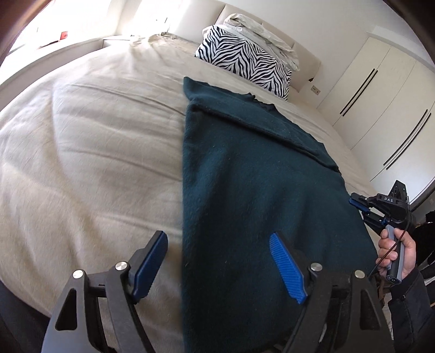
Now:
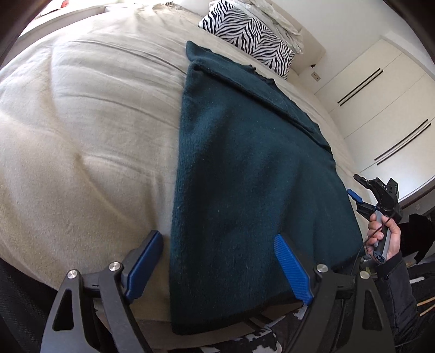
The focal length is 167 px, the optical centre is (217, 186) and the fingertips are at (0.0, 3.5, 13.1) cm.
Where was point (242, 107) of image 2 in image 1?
[244, 144]
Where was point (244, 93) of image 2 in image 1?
[245, 128]
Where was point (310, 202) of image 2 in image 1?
[319, 234]
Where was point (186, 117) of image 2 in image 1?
[188, 167]
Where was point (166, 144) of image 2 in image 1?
[171, 199]
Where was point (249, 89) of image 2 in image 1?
[250, 123]
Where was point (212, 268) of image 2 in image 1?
[222, 315]
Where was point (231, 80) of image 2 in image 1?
[231, 116]
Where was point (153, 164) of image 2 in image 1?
[160, 222]
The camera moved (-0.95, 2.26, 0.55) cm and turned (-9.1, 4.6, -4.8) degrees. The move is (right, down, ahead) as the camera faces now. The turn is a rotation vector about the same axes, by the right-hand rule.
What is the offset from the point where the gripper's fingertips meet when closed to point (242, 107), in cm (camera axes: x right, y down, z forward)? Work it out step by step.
In image 1: (244, 144)
Lens distortion: too large to triangulate
Estimated depth ≈ 23.6 cm
Right of the camera ≈ 4.0 cm
Down from the camera ≈ -12.2 cm
Offset = (right, down, depth) - fingertips = (4.0, -12.2, 23.6) - (0.0, 3.5, 13.1) = (4.0, -15.7, 10.5) cm
Would the fingertips close on that exact spot? no
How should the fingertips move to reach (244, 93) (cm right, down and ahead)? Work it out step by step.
In image 1: (245, 128)
Lens distortion: too large to triangulate
Estimated depth ≈ 26.9 cm
Right of the camera ≈ 5.1 cm
Down from the camera ≈ -17.0 cm
Offset = (right, down, depth) - fingertips = (5.1, -17.0, 26.9) - (0.0, 3.5, 13.1) = (5.1, -20.5, 13.8) cm
Would the fingertips close on that exact spot? no
